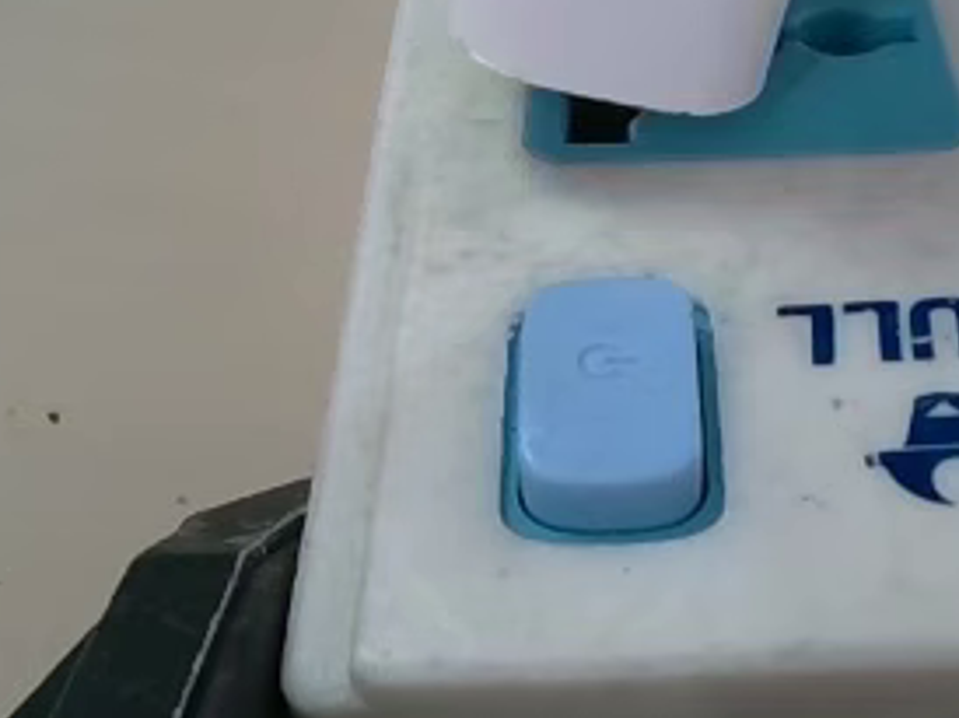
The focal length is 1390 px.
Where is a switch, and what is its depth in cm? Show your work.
Pixel: (607, 401)
Endpoints: (512, 408), (701, 408)
Span in pixels = 701 - 512 = 189 px
Actual span ≈ 1.1 cm
Depth = focal length · actual span / span in pixels = 1390 · 1.1 / 189 = 8.1 cm
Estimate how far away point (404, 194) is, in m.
0.093
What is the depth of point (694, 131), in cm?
9.7
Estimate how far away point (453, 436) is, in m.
0.080
